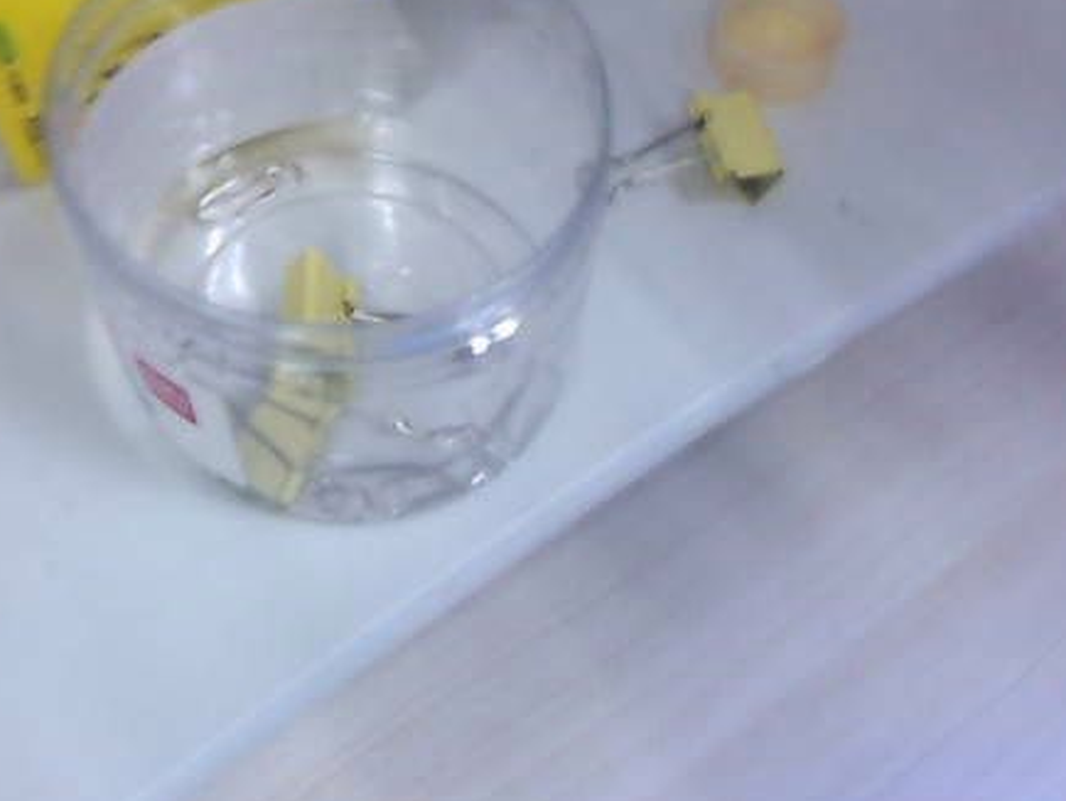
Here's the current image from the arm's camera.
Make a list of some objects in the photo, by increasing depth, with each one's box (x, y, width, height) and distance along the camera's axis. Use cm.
1. yellow binder clip: [238, 248, 121, 258], 20.4 cm
2. yellow binder clip: [612, 91, 172, 110], 26.6 cm

